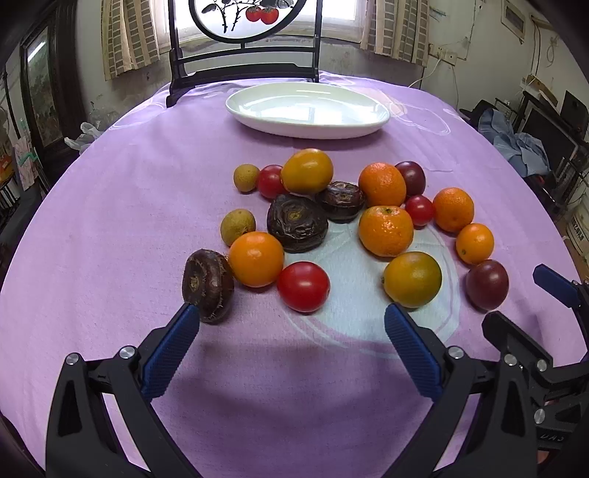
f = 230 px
Q: Let me know the depth of pixel (112,195).
A: Approximately 203 mm.
Q: Give me the direct distance from pixel (212,243) to pixel (284,192).
A: roughly 73 mm
Q: Which one is deeper in the image, pixel (284,192) or pixel (292,357)?
A: Pixel (284,192), by depth.
Q: What is the distance between the camera and pixel (212,243)?
A: Maybe 169 mm.
Q: Which is at less depth: pixel (398,411) or pixel (363,249)?
A: Pixel (398,411) sits closer.
